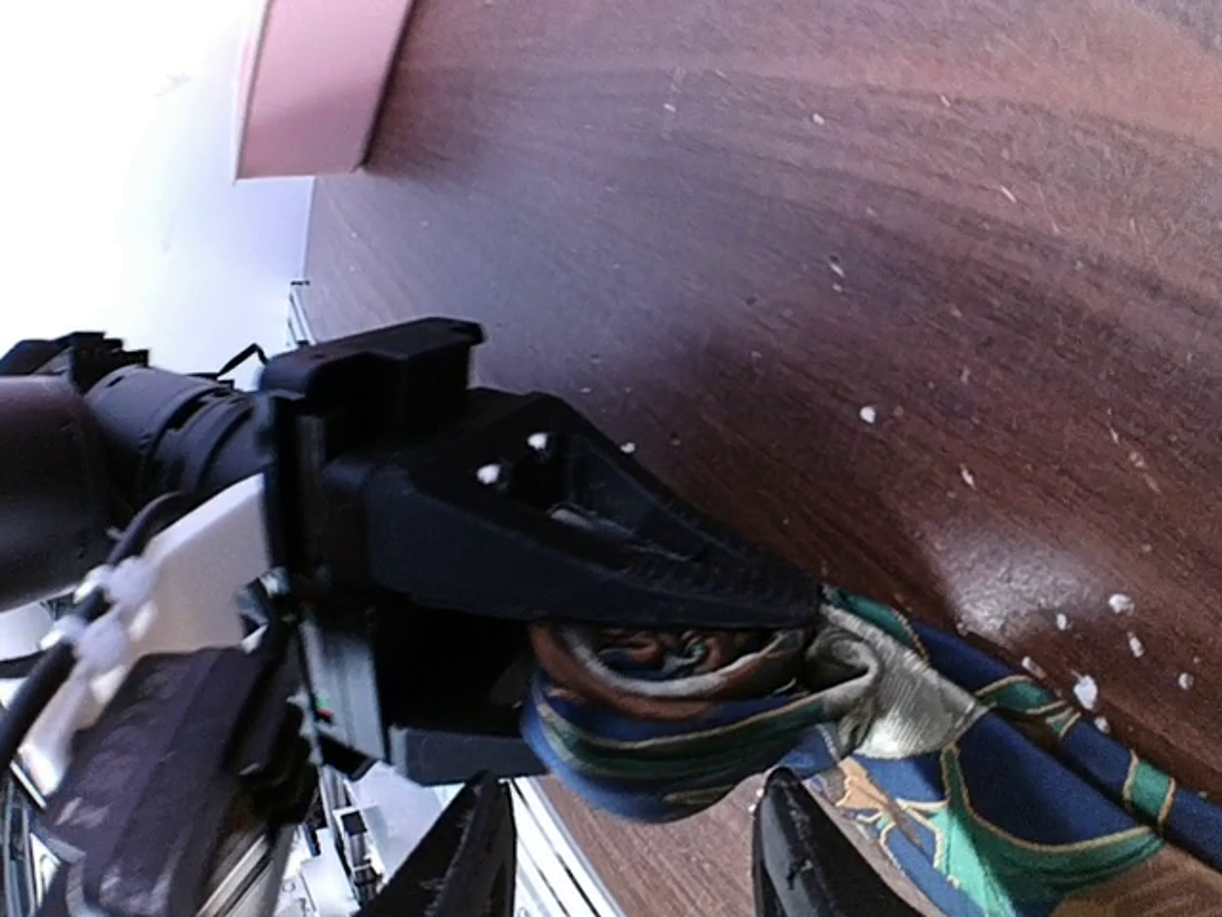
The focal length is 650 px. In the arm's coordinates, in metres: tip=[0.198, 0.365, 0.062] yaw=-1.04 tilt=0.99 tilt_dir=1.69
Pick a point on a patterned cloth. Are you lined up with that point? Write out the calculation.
Patterned cloth: at (1007, 810)
Where the gripper would land if lowered vertically: (631, 801)
Error right in the image ≈ 0.044 m
Error up in the image ≈ -0.005 m
Image right, in the arm's axes = (cos(yaw), sin(yaw)) = (cos(-1.04), sin(-1.04)) = (0.506, -0.862)
Image up, in the arm's axes = (-sin(yaw), cos(yaw)) = (0.862, 0.506)
Move = error right · image right + error up · image up = 0.044 · (0.506, -0.862) + (-0.005) · (0.862, 0.506) = (0.018, -0.040) m
Goal = tip + move = (0.198, 0.365) + (0.018, -0.040) = (0.216, 0.325) m
Distance to move = √(0.018² + (-0.040)²) = 0.044 m
Lined up (within 0.02 m)? 0.044 ≥ 0.02, so no
